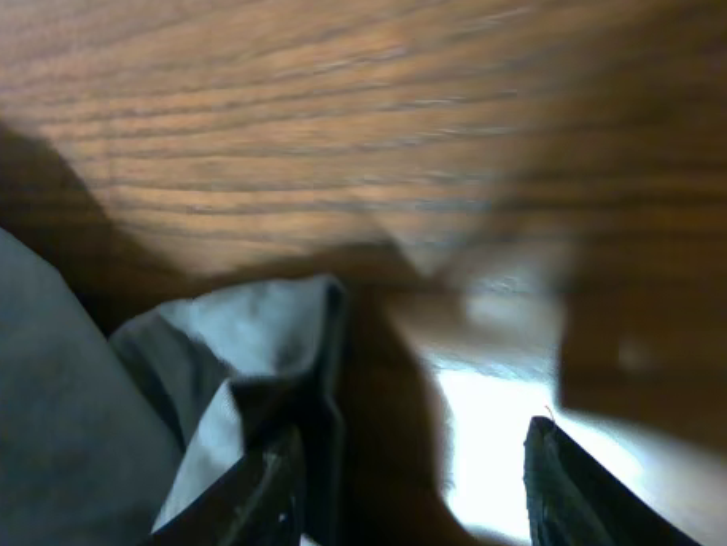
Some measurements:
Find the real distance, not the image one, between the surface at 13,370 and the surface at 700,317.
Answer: 16.1 cm.
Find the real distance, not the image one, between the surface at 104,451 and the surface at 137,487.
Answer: 1.3 cm.
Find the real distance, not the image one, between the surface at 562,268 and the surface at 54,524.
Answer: 13.8 cm.
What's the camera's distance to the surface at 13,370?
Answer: 14.2 cm.
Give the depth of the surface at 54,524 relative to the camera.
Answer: 13.7 cm.
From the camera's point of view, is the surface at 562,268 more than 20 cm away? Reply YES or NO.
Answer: NO.
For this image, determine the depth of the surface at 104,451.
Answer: 14.1 cm.
